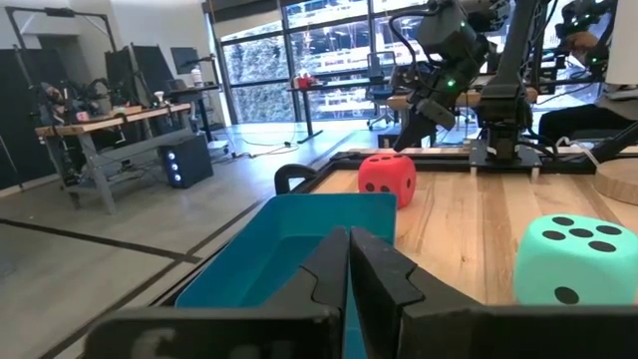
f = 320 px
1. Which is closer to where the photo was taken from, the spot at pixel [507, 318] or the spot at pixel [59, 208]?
The spot at pixel [507, 318].
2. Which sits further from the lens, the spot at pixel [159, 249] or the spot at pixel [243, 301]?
The spot at pixel [159, 249].
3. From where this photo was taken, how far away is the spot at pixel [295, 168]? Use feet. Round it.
Around 2 ft.
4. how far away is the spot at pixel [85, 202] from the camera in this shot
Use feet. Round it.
Around 11 ft.
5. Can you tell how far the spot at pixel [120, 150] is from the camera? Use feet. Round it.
Around 10 ft.
